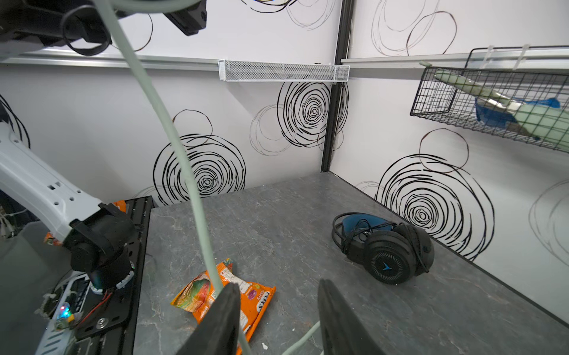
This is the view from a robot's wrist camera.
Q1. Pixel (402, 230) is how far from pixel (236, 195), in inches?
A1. 19.7in

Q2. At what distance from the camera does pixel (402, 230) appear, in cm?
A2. 44.8cm

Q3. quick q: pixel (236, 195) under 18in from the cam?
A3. no

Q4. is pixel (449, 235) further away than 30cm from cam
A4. yes

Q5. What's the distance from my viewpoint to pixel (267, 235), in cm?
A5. 53.9cm

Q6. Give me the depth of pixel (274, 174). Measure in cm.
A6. 86.3cm

